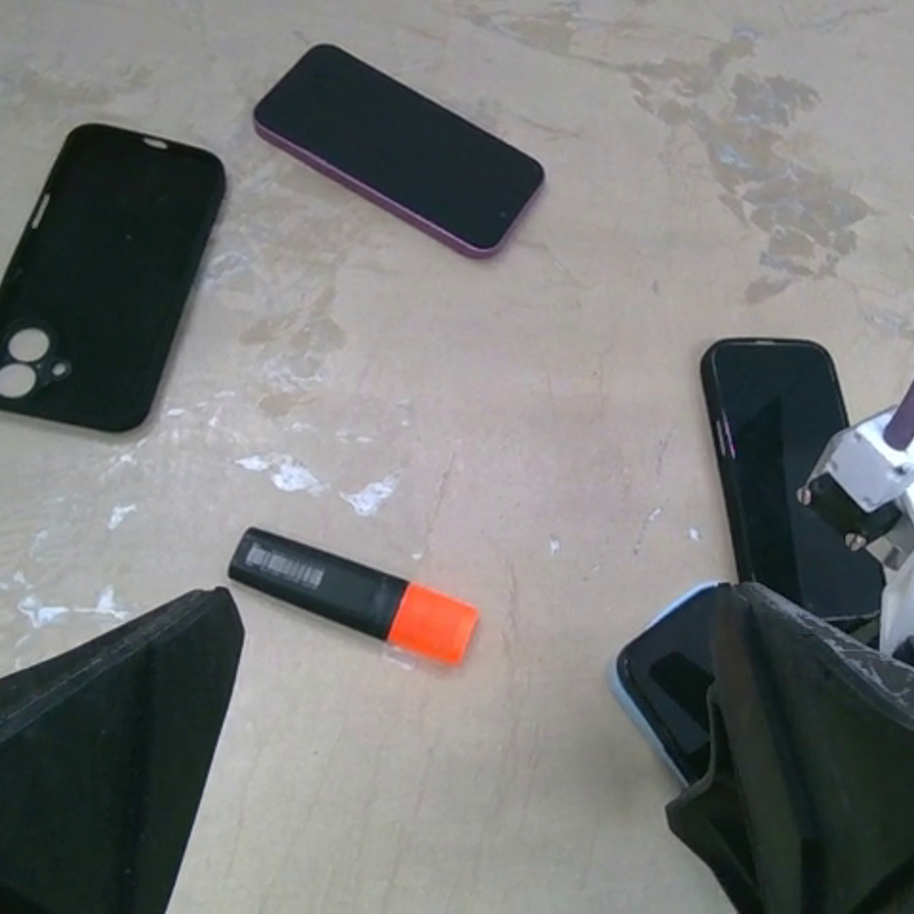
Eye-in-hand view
The purple-edged phone — real length? In centimeters, please. Leave out the unit.

14.5

Could you estimate how far the orange-capped black highlighter is from the camera? In centimeters, please. Leave out the unit.

34.3

Which has the larger distance to the camera, the purple-edged phone or the black phone case?

purple-edged phone

